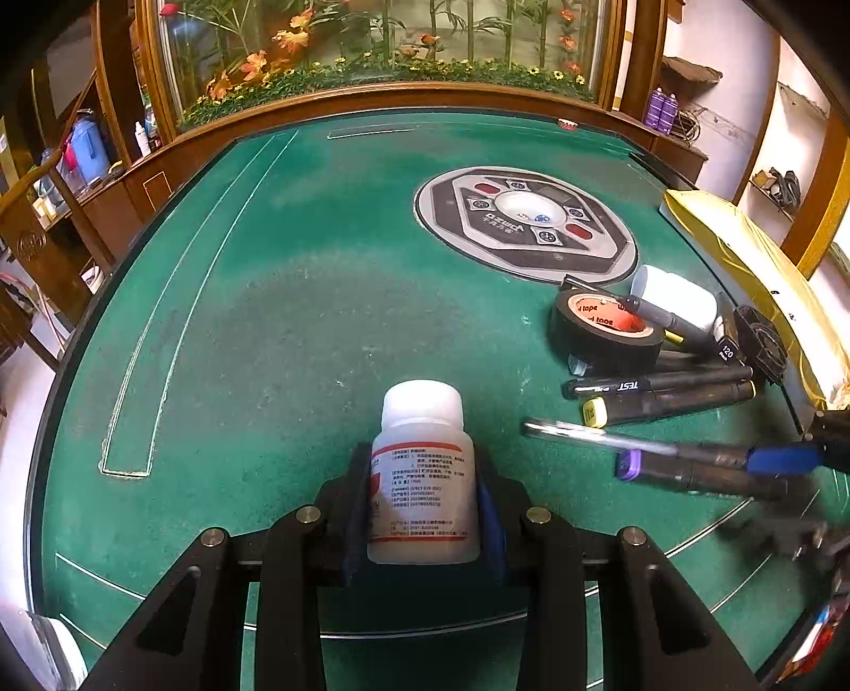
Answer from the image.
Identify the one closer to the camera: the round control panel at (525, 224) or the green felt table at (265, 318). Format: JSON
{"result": "green felt table"}

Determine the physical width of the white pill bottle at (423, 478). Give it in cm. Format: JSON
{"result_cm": 3.3}

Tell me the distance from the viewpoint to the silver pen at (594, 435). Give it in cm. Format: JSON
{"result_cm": 12.9}

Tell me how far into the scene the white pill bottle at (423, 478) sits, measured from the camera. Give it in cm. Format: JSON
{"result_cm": 9.0}

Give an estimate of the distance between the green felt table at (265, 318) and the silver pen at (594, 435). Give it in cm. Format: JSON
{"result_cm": 18.2}

